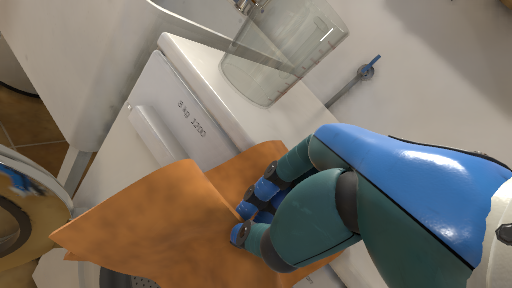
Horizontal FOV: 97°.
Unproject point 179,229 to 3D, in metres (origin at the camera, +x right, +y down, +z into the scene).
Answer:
(-0.052, 0.058, 0.155)

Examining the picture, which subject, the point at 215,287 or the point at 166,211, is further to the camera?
the point at 215,287

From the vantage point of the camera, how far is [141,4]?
28.9cm

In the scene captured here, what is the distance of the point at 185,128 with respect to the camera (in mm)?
289

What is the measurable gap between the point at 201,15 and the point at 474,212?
91.3 centimetres

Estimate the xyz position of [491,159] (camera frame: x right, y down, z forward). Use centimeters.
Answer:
(6.3, 0.4, 6.1)

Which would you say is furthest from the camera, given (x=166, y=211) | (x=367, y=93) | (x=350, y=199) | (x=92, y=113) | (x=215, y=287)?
(x=367, y=93)

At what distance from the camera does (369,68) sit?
2.315 feet

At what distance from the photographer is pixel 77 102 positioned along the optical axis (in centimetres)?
40.1

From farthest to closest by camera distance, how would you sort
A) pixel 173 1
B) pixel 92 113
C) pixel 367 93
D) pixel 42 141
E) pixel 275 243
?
pixel 42 141 > pixel 173 1 > pixel 367 93 > pixel 92 113 > pixel 275 243

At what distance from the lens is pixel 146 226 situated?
0.151 m

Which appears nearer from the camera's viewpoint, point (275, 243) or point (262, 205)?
point (275, 243)

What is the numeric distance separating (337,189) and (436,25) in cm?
78.5

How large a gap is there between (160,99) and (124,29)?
0.109m

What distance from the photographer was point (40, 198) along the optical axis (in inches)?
13.26

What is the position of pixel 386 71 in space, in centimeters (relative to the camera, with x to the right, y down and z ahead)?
(39.3, -21.8, 69.1)

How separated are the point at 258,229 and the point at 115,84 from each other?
357 millimetres

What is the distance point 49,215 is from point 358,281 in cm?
45.9

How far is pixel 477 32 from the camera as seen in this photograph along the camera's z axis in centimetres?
58.7

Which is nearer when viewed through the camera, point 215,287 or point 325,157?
point 325,157

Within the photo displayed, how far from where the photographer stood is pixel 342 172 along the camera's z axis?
0.293ft

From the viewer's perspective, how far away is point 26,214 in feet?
1.159

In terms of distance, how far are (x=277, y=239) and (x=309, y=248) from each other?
0.015 metres
